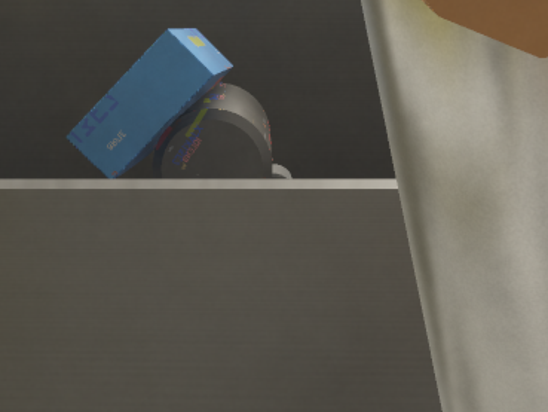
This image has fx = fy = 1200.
* **depth gap the jar at (217, 140) vs pixel (55, 222) (centimetres):** 16.5
* **line length the jar at (217, 140) to the box at (149, 100) (centimetres):** 6.3
* **pixel (124, 60) depth estimate (centimetres):** 95.7
* **pixel (253, 75) distance from lens (centimetres):** 96.3
